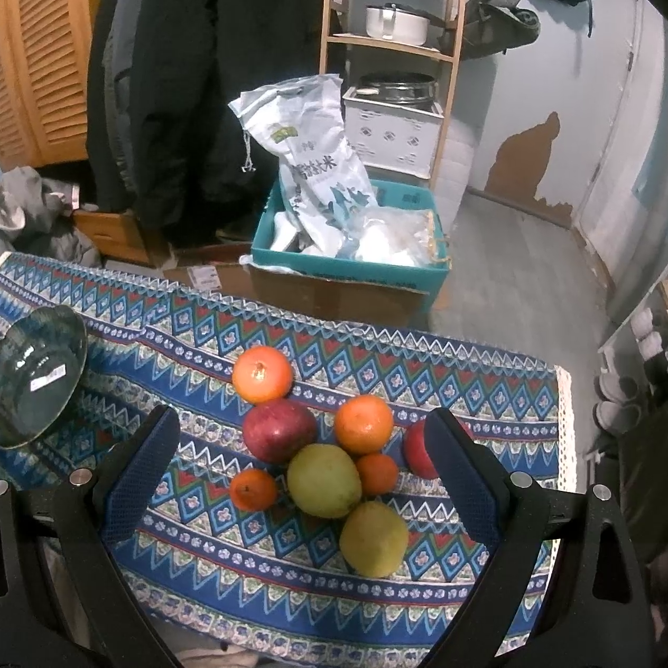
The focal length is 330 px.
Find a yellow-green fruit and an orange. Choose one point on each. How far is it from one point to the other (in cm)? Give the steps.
Yellow-green fruit: at (322, 478), depth ≈ 26.9 cm
Orange: at (363, 423), depth ≈ 30.9 cm
Difference across the image ≈ 5.9 cm
Depth difference = 30.9 - 26.9 = 4.0 cm
Straight-line distance = √(difference across the image² + depth difference²) = √(5.9² + 4.0²) = 7.1 cm
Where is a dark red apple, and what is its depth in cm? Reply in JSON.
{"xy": [278, 428], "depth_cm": 29.3}
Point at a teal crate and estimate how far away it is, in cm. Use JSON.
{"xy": [393, 194], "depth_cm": 67.6}
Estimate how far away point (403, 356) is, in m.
0.390
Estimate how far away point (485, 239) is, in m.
1.161
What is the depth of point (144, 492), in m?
0.080
